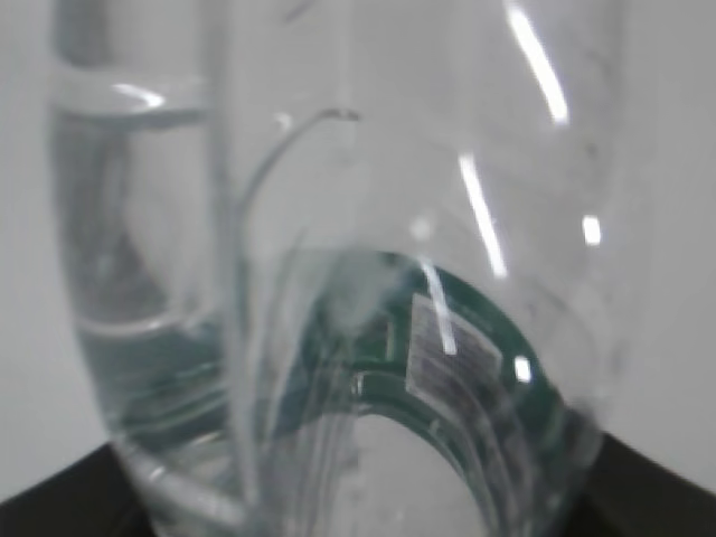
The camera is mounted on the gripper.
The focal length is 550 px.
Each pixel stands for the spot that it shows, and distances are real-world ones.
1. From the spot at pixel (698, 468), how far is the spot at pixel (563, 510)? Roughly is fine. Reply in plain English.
Somewhere around 10 inches.
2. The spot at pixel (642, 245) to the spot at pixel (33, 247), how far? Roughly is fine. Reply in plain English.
About 12 inches apart.
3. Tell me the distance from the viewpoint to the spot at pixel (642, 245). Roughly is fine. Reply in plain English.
It's 11 inches away.
